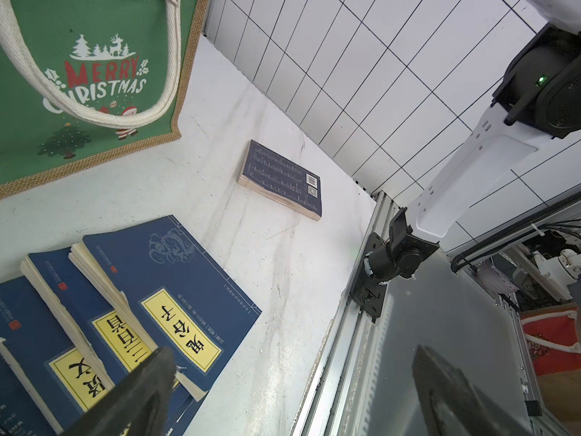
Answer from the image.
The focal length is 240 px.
If the gripper's fingertips can travel only 48 centimeters, is the canvas bag seen at 92,87 out of reach? Return a boolean.

False

Which way along the image's horizontal axis does the canvas bag seen at 92,87 need to go to meet the navy book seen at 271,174? Reply with left or right.

Right.

Seen from the camera, does the canvas bag seen at 92,87 appear farther or closer than the navy book?

Closer.

Answer up or down. In the frame, which way is the canvas bag seen at 92,87 from the navy book?

Up.

